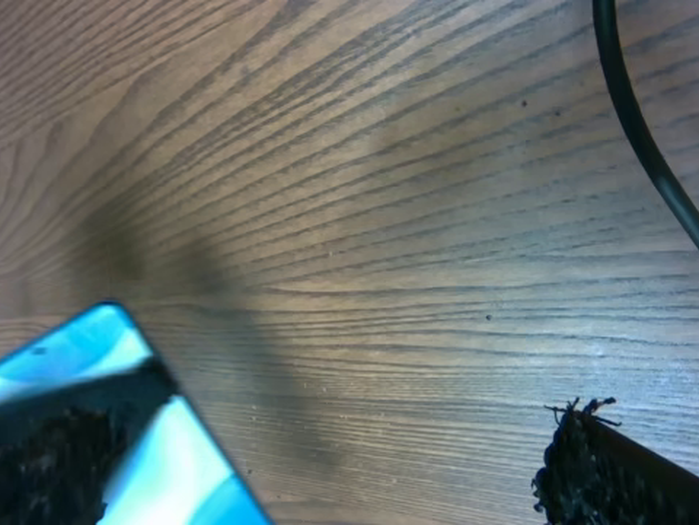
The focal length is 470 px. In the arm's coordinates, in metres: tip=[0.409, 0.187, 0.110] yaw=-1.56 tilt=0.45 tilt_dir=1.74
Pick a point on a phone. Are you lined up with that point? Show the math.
Phone: pixel (175, 483)
Spot straight below the gripper: (463, 223)
Gap right in the image ≈ -0.094 m
Gap up in the image ≈ -0.111 m
Image right, in the arm's axes = (cos(yaw), sin(yaw)) = (cos(-1.56), sin(-1.56)) = (0.011, -1.000)
Image up, in the arm's axes = (-sin(yaw), cos(yaw)) = (1.000, 0.011)
Move = gap right * image right + gap up * image up = -0.094 * (0.011, -1.000) + (-0.111) * (1.000, 0.011) = (-0.112, 0.093) m
Goal = tip + move = (0.409, 0.187) + (-0.112, 0.093) = (0.297, 0.280) m
Distance to move = sqrt((-0.112)^2 + 0.093^2) = 0.146 m
Lined up (within 0.02 m)? 0.146 >= 0.02, so no
